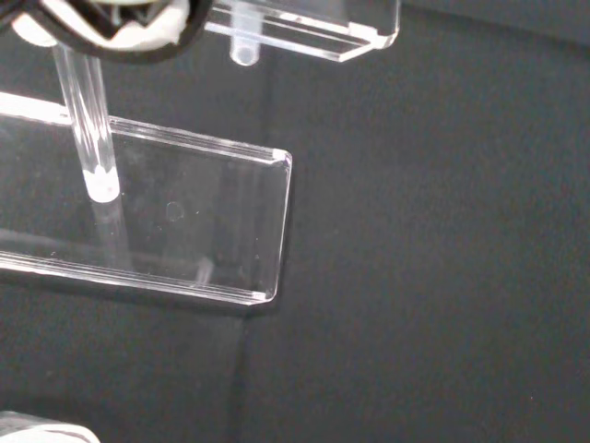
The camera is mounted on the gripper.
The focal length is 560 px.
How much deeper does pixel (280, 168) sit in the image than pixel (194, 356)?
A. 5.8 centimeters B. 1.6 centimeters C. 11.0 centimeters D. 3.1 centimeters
A. 5.8 centimeters
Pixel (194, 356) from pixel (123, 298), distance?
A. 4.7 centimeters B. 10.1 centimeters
A. 4.7 centimeters
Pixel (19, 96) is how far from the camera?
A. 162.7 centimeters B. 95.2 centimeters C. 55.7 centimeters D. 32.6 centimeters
D. 32.6 centimeters
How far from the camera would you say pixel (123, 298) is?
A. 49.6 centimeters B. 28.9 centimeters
B. 28.9 centimeters
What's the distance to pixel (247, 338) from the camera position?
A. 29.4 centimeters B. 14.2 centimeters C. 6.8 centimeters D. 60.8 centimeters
A. 29.4 centimeters
